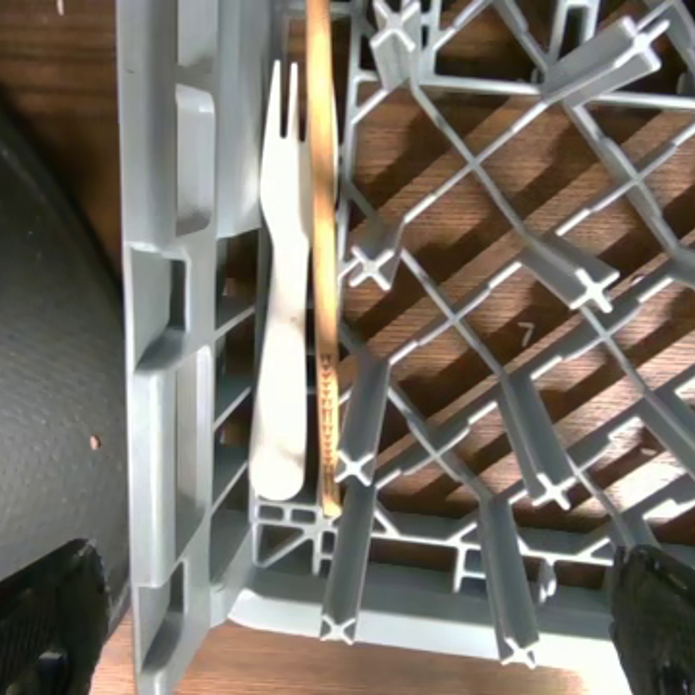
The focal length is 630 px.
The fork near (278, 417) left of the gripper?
Yes
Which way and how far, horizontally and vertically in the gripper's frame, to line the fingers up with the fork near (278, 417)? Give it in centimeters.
3.3 cm to the left, then 5.6 cm down
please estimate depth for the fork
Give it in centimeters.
Around 24.5 cm
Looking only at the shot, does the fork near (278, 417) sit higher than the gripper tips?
Yes
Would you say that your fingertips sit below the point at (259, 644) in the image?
No
